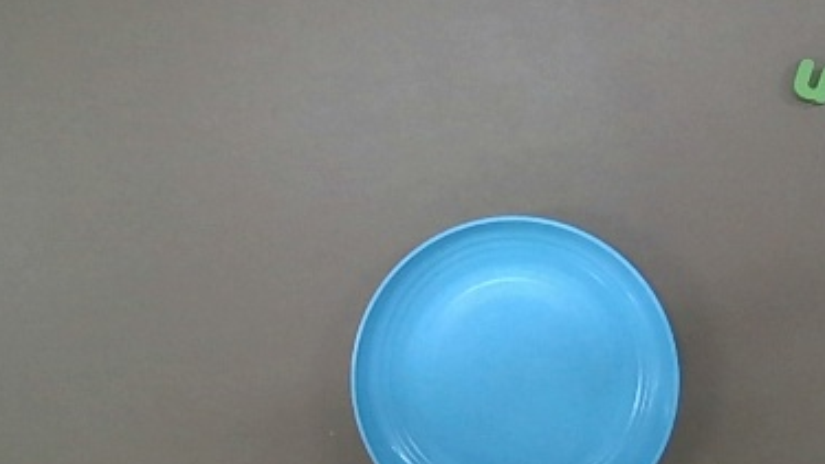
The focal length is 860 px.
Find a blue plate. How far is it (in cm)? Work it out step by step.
Location: (515, 370)
Opposite edges: (353, 380), (678, 380)
Size in the image = 678 - 353 = 325 px
True size ≈ 19.8 cm
Depth = focal length * true size / size in the image = 860 * 19.8 / 325 = 52.4 cm
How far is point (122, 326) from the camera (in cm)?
55.0
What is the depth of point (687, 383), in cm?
53.4
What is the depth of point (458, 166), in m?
0.542
